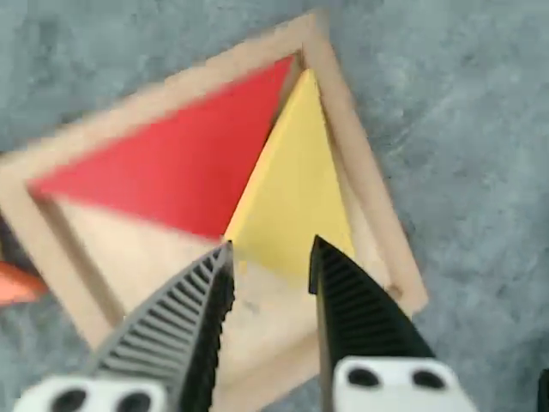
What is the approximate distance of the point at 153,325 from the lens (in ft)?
0.29

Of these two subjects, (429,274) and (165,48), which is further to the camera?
(429,274)

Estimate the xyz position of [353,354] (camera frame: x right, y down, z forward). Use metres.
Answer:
(0.017, 0.030, 0.080)

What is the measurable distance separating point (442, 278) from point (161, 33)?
15.3 centimetres

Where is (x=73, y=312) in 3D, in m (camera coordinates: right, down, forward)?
(-0.069, 0.036, 0.134)

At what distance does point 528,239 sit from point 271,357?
0.13 metres

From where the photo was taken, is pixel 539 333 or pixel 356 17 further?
pixel 539 333

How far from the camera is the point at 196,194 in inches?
5.40

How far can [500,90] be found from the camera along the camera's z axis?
0.17 m

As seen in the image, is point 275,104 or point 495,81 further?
point 495,81

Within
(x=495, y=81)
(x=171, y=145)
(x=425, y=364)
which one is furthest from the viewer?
(x=495, y=81)

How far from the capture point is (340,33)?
0.15 metres

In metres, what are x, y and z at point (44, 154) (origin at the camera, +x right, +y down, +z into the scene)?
(-0.074, -0.017, 0.125)

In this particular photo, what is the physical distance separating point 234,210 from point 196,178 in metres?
0.02

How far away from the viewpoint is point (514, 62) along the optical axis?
17.0 centimetres

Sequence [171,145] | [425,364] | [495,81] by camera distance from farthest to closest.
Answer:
[495,81] > [171,145] > [425,364]

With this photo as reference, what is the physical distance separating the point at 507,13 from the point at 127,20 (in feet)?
0.51

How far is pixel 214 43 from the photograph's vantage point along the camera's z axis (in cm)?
14.2

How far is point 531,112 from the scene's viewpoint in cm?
17.5

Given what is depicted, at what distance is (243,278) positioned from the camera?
0.15m

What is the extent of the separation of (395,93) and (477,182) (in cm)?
5.6

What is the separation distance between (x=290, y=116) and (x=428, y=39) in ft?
0.23

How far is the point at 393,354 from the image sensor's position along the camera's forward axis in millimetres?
80
